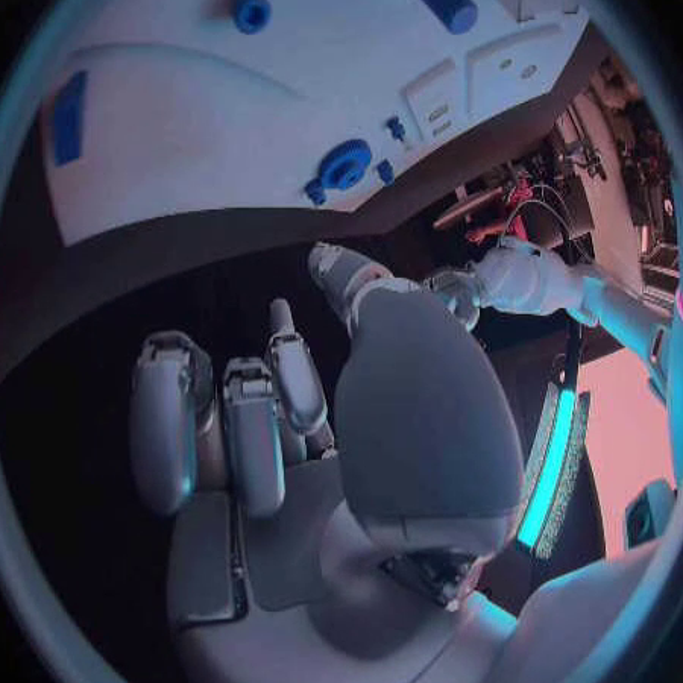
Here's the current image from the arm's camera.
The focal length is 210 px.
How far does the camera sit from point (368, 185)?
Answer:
Roughly 0.281 m.
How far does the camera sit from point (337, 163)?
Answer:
Roughly 0.175 m.
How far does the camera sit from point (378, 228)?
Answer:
Roughly 0.585 m.
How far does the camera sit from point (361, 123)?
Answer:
Roughly 0.146 m.
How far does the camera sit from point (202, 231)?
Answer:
Roughly 0.174 m.
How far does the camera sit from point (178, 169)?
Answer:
Roughly 0.093 m.
